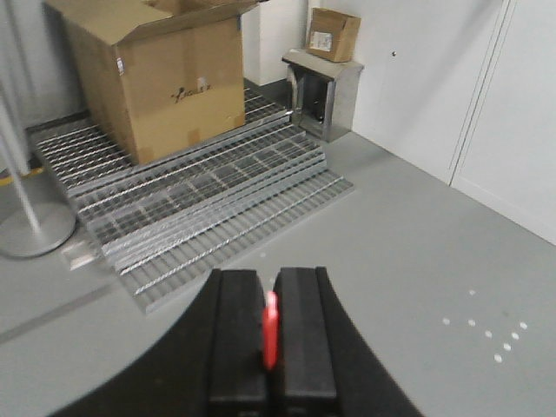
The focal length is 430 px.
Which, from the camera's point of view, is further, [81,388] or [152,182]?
[152,182]

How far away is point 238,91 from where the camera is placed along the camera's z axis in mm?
1699

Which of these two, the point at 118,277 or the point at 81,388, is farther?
the point at 118,277

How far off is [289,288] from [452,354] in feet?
4.282

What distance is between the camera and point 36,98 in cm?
184.8

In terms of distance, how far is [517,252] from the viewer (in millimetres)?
1530

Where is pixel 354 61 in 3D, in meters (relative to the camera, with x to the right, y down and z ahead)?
(0.406, -0.605, 2.028)

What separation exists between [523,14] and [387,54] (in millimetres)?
578

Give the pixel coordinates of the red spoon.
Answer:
[271,328]

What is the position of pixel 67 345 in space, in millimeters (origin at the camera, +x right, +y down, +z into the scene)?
(-572, 445, 1229)

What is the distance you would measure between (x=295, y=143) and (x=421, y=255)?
0.682 m

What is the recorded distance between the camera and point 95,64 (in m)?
1.505

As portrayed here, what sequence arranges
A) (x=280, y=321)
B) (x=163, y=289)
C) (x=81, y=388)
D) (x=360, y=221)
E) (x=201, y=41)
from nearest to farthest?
(x=280, y=321) → (x=81, y=388) → (x=163, y=289) → (x=201, y=41) → (x=360, y=221)

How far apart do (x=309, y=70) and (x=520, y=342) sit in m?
1.337

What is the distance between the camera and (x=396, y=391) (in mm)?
74

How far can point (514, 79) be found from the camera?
57.98 inches

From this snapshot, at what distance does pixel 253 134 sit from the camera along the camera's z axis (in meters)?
1.840

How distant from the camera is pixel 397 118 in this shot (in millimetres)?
1960
